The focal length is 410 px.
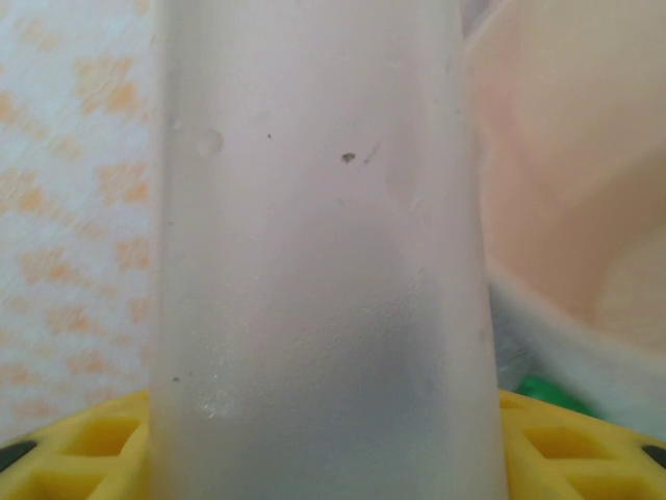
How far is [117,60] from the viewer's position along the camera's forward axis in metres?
0.315

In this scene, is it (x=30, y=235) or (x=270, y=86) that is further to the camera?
(x=30, y=235)

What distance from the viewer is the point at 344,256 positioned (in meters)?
0.061

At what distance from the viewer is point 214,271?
0.061 meters

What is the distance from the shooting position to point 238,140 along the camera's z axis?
0.204 ft

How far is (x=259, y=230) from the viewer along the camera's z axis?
2.39 inches

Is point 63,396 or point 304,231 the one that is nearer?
point 304,231

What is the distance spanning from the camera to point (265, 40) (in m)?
0.063

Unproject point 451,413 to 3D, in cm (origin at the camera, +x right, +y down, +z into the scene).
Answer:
(1.7, 2.5, 6.1)

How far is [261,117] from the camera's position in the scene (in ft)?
0.205

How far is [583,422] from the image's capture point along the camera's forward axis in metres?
0.071

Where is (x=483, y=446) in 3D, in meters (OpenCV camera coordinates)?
(0.023, 0.031, 0.064)

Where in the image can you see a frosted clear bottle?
[312,261]

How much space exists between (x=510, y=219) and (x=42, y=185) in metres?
0.402

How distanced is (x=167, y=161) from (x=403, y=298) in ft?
0.140

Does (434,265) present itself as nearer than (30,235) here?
Yes

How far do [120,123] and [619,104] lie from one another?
1.295 ft

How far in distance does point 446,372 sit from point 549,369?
15.66 inches
